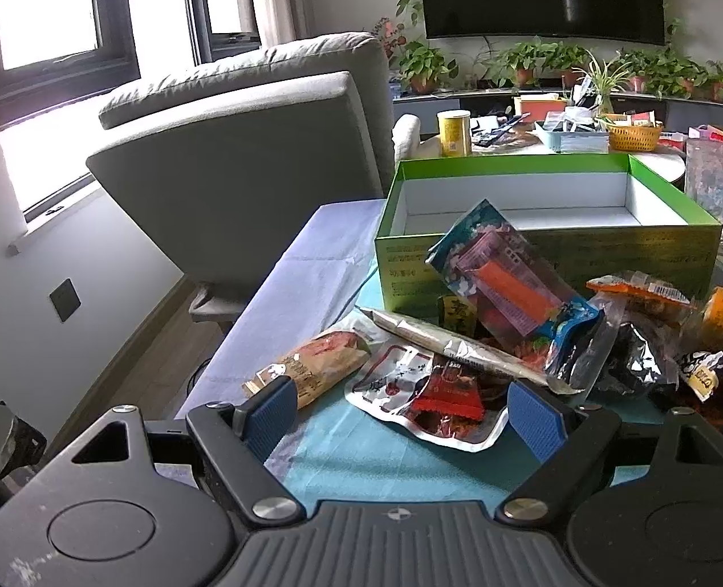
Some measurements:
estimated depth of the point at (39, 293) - 85cm.
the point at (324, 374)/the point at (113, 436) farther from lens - The point at (324, 374).
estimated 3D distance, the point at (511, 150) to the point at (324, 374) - 100cm.
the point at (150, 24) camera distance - 136cm.
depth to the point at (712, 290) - 28cm.
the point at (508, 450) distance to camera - 21cm.
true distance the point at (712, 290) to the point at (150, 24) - 196cm.
